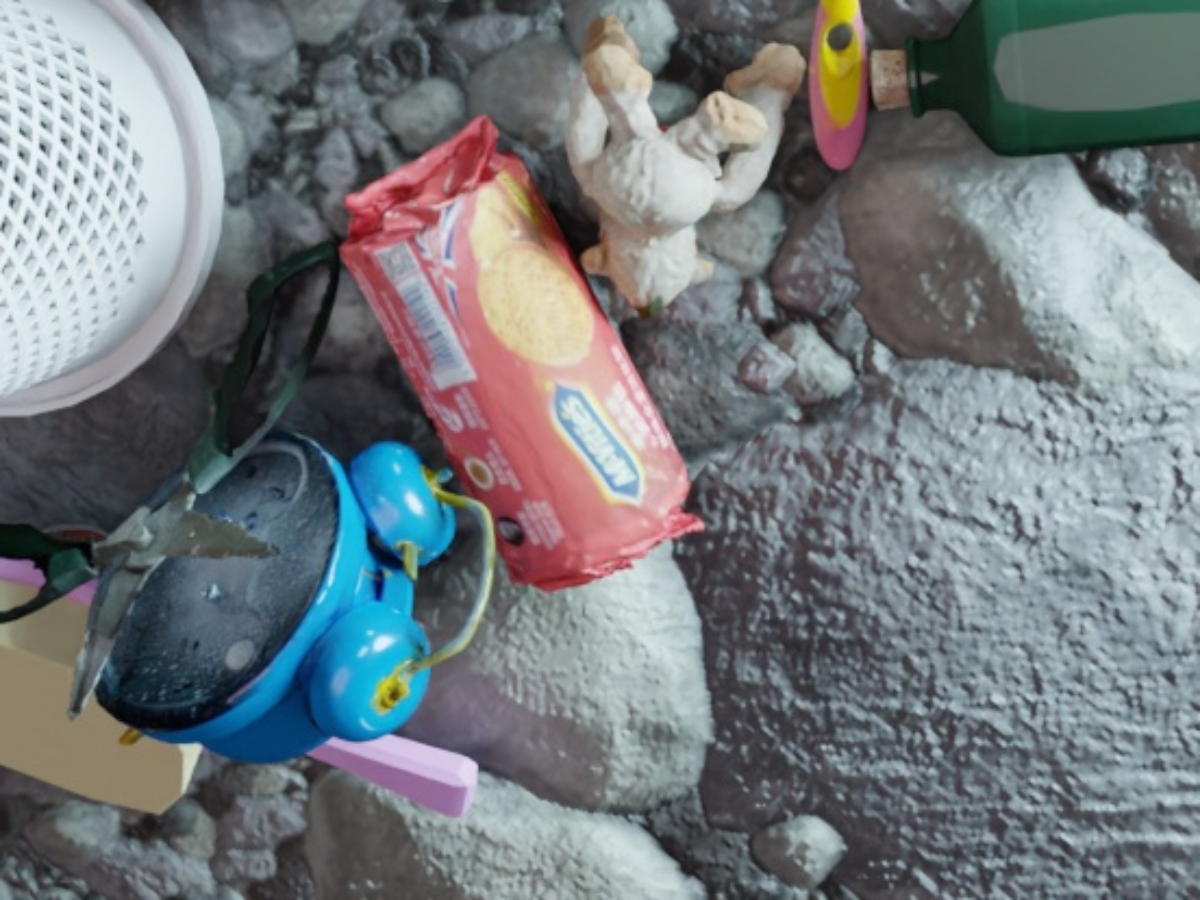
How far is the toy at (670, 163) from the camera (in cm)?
73.0
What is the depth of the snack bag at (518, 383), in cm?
74.3
